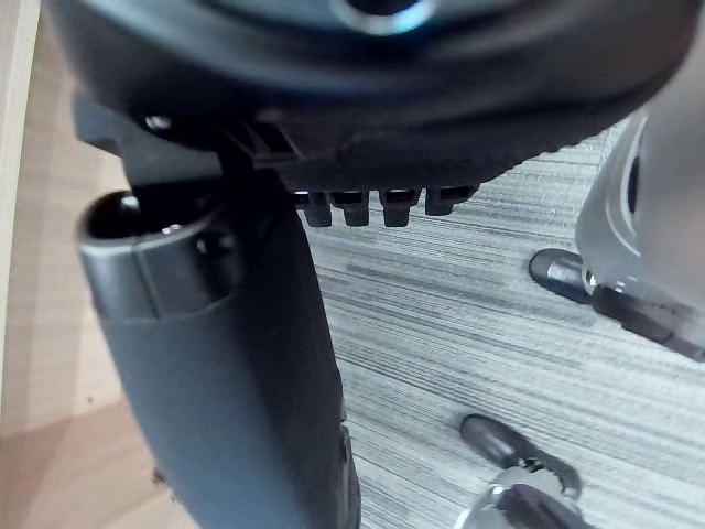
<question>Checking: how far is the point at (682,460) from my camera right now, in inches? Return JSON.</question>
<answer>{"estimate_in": 18.0}</answer>
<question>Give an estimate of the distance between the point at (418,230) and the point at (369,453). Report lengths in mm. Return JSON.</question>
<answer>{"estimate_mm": 455}</answer>
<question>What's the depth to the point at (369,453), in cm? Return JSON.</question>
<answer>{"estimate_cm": 66.8}</answer>
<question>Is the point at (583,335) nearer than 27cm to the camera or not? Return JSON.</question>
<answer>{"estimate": false}</answer>
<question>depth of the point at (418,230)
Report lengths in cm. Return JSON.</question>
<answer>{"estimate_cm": 63.2}</answer>
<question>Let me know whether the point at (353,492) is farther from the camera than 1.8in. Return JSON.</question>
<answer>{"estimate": true}</answer>
